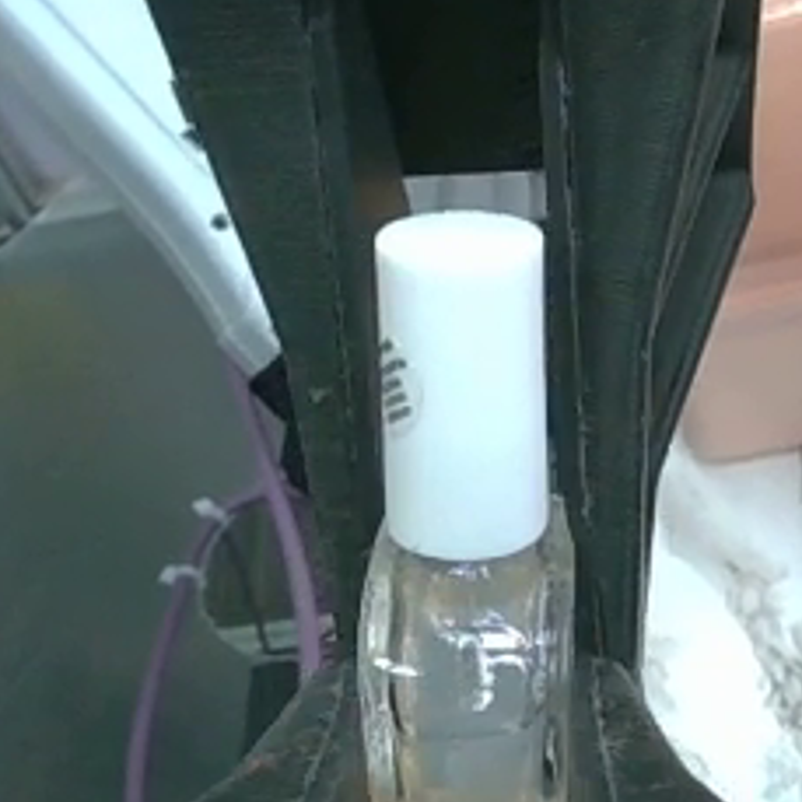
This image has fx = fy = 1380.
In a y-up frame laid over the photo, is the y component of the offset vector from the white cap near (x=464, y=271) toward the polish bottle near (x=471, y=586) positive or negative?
Negative.
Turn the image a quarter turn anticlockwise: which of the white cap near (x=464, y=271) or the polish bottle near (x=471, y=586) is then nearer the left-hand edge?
The white cap.
